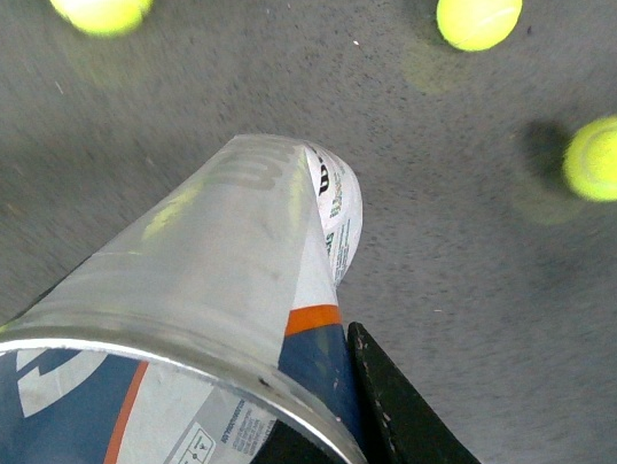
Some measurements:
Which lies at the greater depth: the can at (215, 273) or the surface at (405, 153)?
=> surface at (405, 153)
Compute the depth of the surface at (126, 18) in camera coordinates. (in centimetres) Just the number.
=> 31.5
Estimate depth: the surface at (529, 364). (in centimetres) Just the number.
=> 34.7
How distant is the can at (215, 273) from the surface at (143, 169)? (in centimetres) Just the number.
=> 26.2
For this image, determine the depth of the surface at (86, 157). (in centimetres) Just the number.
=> 30.5
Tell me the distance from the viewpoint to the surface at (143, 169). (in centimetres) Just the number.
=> 31.3
